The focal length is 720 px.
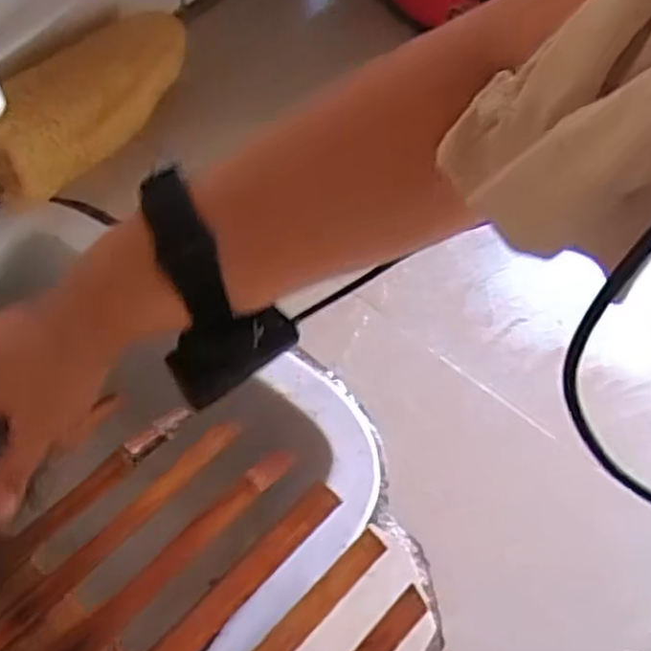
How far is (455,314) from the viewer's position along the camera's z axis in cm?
57.4

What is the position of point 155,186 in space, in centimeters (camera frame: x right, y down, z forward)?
(-8.2, -6.5, 34.2)

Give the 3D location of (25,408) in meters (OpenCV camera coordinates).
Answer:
(-0.150, 0.041, 0.339)

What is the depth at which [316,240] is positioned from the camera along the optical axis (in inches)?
13.68

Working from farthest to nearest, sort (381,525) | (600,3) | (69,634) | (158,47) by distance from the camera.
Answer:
(158,47), (381,525), (69,634), (600,3)

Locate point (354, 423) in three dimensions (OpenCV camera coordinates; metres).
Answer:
(0.018, 0.067, 0.488)

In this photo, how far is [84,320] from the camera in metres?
0.343

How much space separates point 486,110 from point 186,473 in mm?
245

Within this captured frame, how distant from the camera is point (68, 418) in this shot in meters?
0.347

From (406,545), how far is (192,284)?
0.223 metres

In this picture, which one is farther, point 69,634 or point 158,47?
point 158,47

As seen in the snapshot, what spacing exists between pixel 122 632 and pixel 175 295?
0.183 metres

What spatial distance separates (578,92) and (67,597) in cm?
33.0

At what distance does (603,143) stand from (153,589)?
300 mm

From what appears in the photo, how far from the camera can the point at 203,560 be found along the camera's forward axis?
39.4 cm

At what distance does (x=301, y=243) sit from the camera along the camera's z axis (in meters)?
0.347

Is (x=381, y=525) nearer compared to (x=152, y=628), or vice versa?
(x=152, y=628)

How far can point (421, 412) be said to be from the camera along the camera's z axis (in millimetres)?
516

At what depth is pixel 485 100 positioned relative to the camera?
1.024 feet

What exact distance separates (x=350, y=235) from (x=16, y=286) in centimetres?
25.8

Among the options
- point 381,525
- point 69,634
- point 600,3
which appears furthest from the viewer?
point 381,525

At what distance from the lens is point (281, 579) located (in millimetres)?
411
